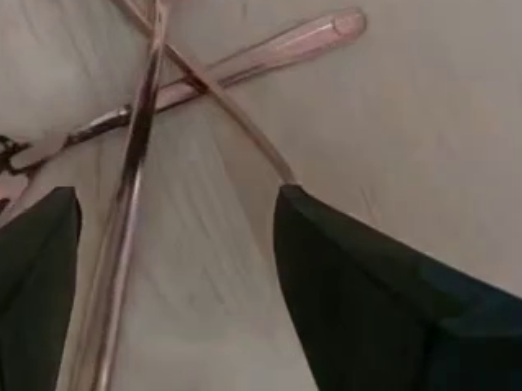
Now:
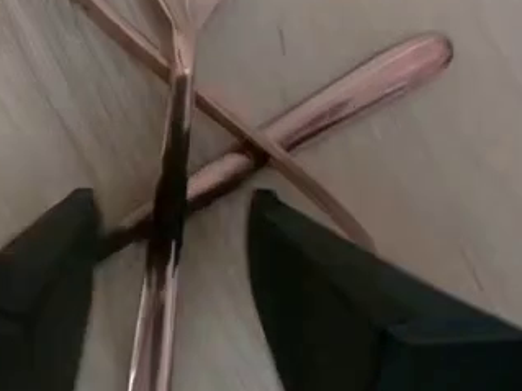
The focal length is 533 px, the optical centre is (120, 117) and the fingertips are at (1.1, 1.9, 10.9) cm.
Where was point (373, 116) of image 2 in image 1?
[297, 65]
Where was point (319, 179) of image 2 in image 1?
[247, 108]
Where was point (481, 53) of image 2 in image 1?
[387, 30]
